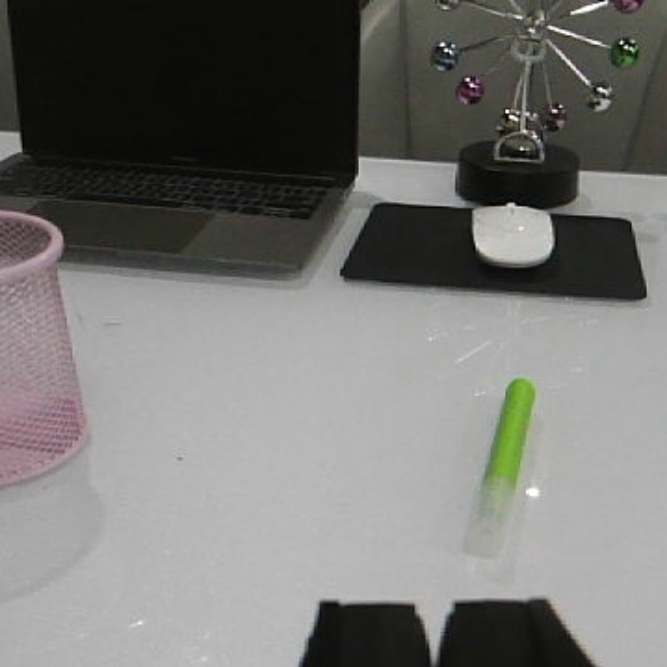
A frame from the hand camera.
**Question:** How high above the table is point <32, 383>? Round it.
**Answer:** Its height is 5cm.

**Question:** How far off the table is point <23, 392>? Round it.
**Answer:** Its height is 4cm.

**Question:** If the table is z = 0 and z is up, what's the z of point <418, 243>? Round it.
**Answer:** Its height is 0cm.

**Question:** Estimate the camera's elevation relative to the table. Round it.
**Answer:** It's 25cm up.

